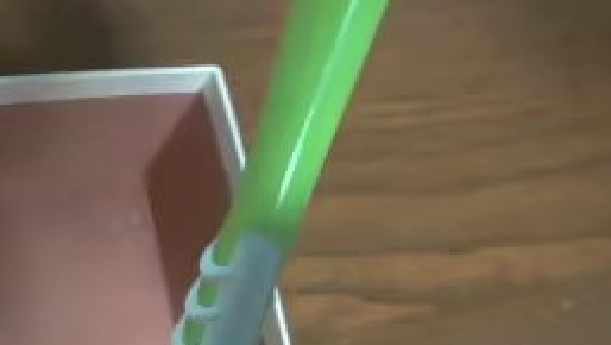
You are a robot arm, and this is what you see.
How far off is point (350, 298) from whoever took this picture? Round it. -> 31 cm from the camera.
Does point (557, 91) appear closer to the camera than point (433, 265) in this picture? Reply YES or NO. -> NO
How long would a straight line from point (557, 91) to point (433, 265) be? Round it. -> It comes to 11 cm.
